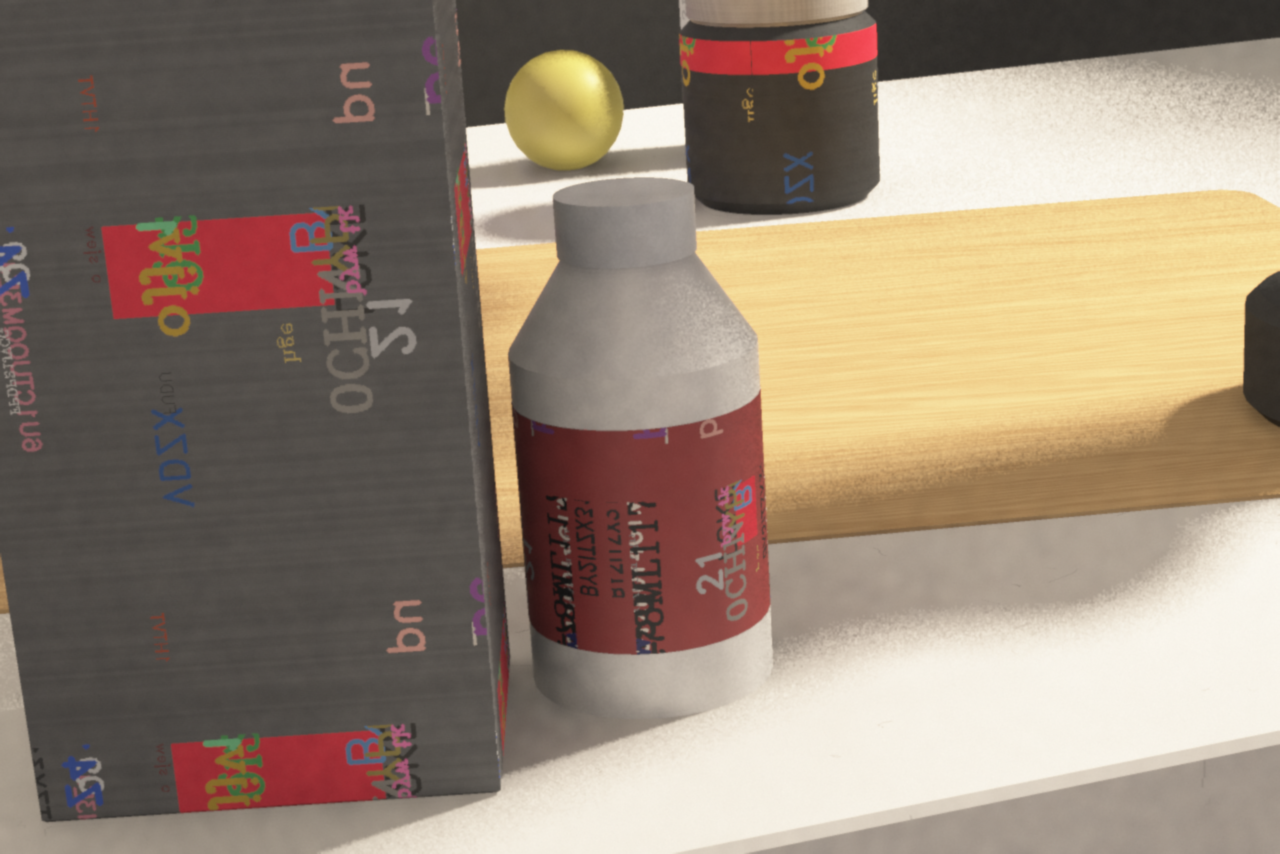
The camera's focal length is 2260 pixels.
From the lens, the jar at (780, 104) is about 94 centimeters away.
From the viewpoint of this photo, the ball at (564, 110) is 105 centimeters away.
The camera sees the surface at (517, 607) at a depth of 55 centimeters.
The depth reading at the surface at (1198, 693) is 48 centimeters.
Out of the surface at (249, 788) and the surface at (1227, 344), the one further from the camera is the surface at (1227, 344).
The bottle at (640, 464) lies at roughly 47 centimeters from the camera.
